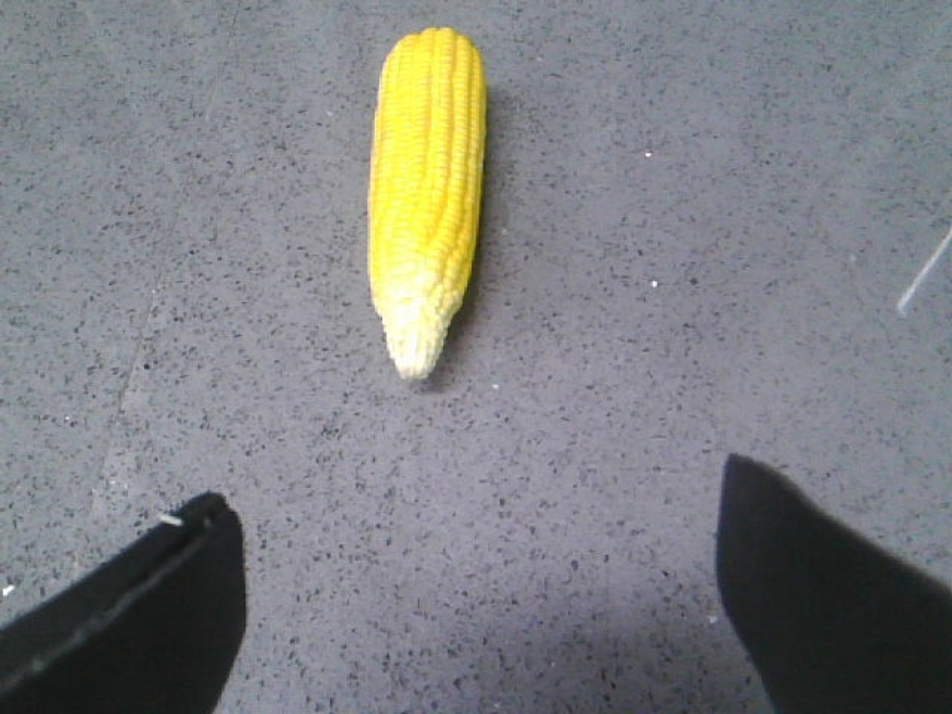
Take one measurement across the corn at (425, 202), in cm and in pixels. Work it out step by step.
Real span ~ 4.5 cm
Endpoints: (369, 198), (477, 207)
Apparent span = sqrt((477 - 369)**2 + (207 - 198)**2) = 108 px
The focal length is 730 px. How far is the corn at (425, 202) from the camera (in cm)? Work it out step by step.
Depth = focal length * real span / apparent span = 730 * 4.5 / 108 = 30.4 cm
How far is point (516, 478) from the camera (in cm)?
27.4
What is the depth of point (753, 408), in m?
0.289
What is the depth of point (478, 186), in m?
0.319
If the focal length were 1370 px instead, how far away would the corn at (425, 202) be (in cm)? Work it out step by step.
Depth = focal length * real span / apparent span = 1370 * 4.5 / 108 = 57.1 cm
